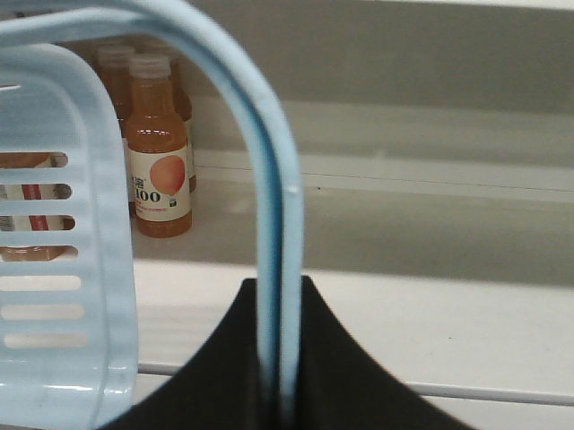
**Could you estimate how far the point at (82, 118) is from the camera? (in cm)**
Close to 20.3 cm.

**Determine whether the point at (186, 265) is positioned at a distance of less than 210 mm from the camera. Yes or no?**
no

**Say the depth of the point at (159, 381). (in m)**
Somewhere near 0.357 m.

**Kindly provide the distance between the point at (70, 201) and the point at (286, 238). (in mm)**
Looks like 173 mm.

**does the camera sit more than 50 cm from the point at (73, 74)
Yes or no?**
no

